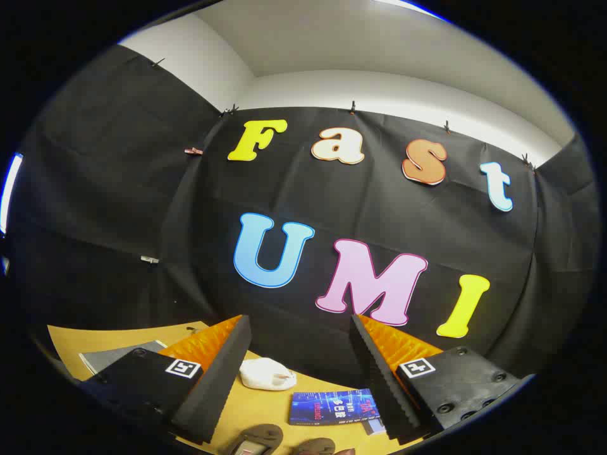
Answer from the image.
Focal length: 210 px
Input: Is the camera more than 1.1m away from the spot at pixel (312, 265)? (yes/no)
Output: no
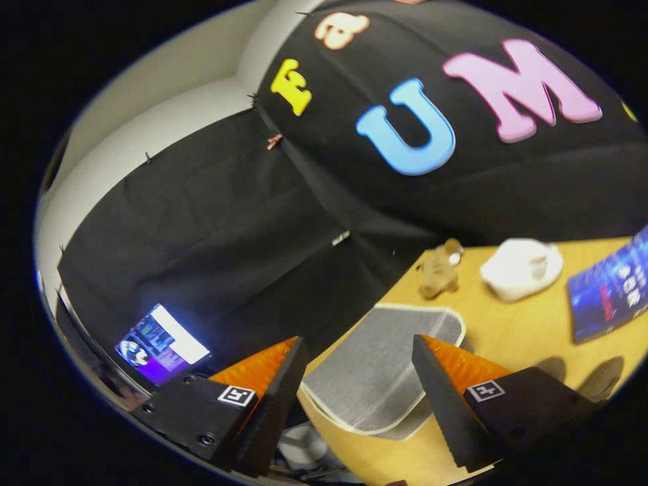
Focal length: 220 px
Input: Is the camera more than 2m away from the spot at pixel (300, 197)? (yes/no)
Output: no
